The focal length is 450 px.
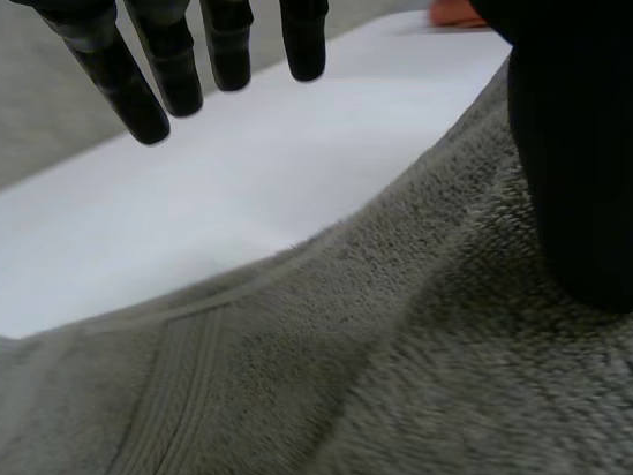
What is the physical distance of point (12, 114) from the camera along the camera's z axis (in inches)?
19.28

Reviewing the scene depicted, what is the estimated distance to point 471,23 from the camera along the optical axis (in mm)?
611

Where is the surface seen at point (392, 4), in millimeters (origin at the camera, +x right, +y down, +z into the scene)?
(136, -417, 809)

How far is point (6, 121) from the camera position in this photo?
1.601 ft

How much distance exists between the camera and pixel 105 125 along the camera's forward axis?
56.2 cm

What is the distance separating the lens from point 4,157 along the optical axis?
0.49 meters

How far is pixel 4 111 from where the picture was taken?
0.48 m

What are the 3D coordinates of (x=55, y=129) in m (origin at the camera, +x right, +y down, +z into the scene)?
(-0.303, -0.125, 0.524)

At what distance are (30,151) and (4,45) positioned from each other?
0.363 feet

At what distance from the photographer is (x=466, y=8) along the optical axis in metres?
0.60

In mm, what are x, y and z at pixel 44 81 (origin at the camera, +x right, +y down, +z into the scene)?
(-304, -175, 504)

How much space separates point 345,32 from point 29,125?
0.53 metres

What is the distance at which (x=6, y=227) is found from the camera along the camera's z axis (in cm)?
40.9

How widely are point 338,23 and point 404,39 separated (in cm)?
18.4

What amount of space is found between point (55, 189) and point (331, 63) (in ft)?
1.27

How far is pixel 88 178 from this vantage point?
46.9 cm
